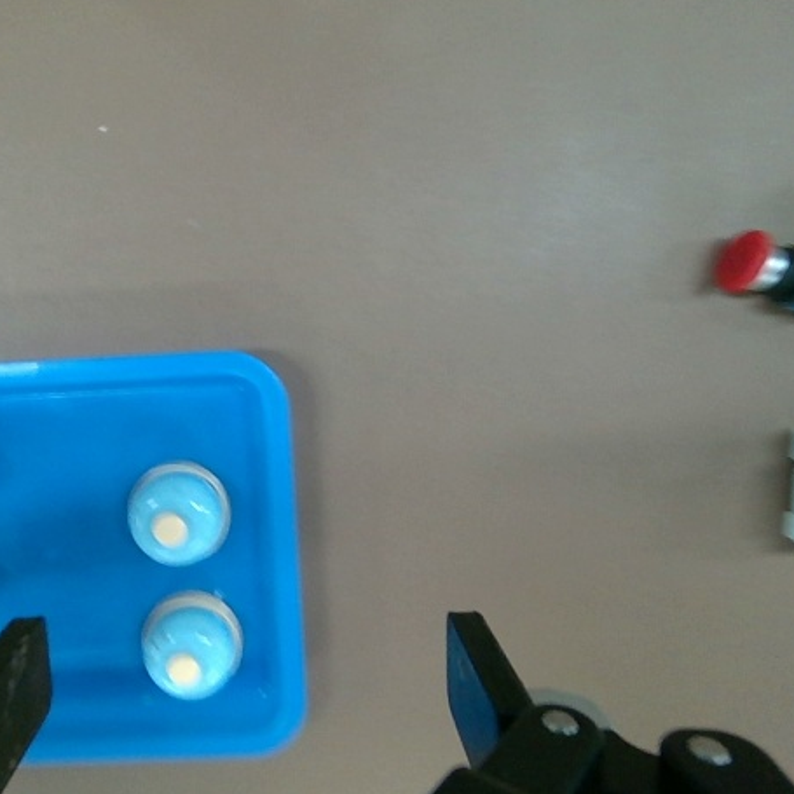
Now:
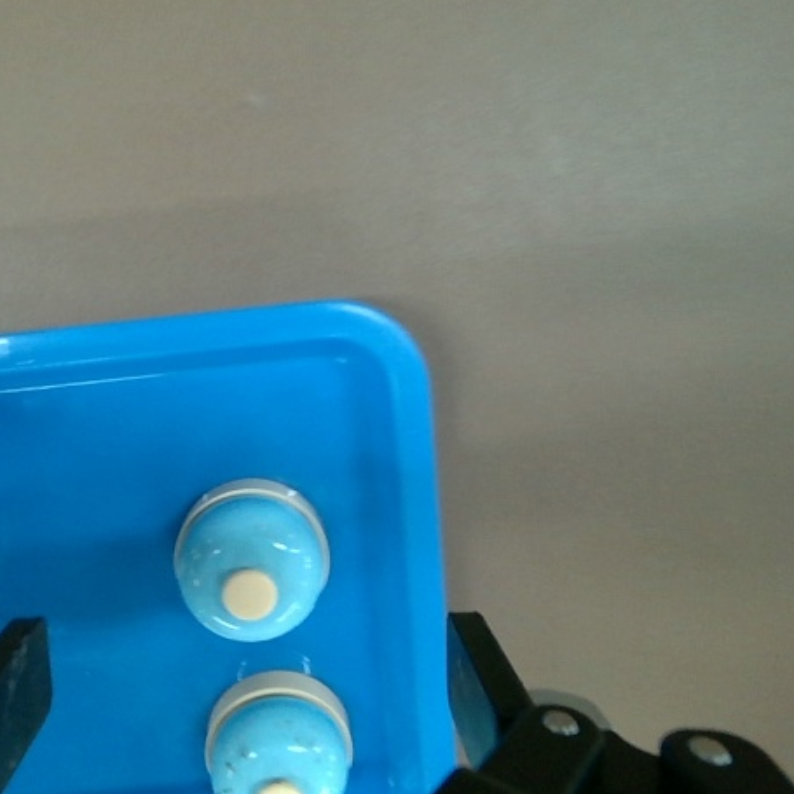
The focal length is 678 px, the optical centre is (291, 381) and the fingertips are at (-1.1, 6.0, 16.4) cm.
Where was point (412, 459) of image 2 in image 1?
[277, 454]
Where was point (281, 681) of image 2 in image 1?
[195, 597]
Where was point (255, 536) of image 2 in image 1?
[178, 496]
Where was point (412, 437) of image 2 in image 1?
[275, 438]
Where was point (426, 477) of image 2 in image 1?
[286, 466]
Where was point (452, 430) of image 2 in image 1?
[313, 438]
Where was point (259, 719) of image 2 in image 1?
[178, 619]
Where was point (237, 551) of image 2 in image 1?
[165, 504]
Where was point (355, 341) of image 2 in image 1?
[242, 376]
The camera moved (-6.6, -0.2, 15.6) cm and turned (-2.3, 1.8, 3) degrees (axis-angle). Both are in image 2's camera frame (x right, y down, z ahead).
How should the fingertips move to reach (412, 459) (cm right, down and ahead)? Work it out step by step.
In image 1: (277, 454)
Lens distortion: small
Corrected for the turn = (277, 454) rotated by (2.3, -1.8, -3) degrees = (259, 428)
Disparity in x = 259 − 412 = -153 px
Pixels from centre = 259 − 291 = -32 px
Depth = (focal length × move right − pixels from centre × move ahead) ÷ disparity = (678 × (-6.6) − (-32) × 15.6) ÷ (-153) = (-4474.8 − (-499.2)) ÷ (-153) = -3975.6 ÷ (-153) = 26.0 cm
Right of the camera = (x − centre x) × depth ÷ focal length = (412 − 291) × 26.0 ÷ 678 = 4.6 cm
Down from the camera = (y − centre y) × depth ÷ focal length = (459 − 381) × 26.0 ÷ 678 = 3.0 cm
Offset = (right, down, depth) − fingertips = (4.6, 3.0, 26.0) − (-1.1, 6.0, 16.4) = (5.7, -3.0, 9.6) cm
Would closing now pinch that exact spot? no
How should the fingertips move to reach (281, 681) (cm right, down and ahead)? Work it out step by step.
In image 1: (195, 597)
Lens distortion: small
Corrected for the turn = (195, 597) rotated by (2.3, -1.8, -3) degrees = (185, 574)
Disparity in y = 574 − 681 = -107 px
Pixels from centre = 574 − 381 = 193 px
Depth = (focal length × move down − pixels from centre × move ahead) ÷ disparity = (678 × (-0.2) − 193 × 15.6) ÷ (-107) = (-135.6 − 3010.8) ÷ (-107) = -3146.4 ÷ (-107) = 29.4 cm
Right of the camera = (x − centre x) × depth ÷ focal length = (281 − 291) × 29.4 ÷ 678 = -0.4 cm
Down from the camera = (y − centre y) × depth ÷ focal length = (681 − 381) × 29.4 ÷ 678 = 13.0 cm
Offset = (right, down, depth) − fingertips = (-0.4, 13.0, 29.4) − (-1.1, 6.0, 16.4) = (0.7, 7.0, 13.0) cm
Would closing now pinch that exact spot? no
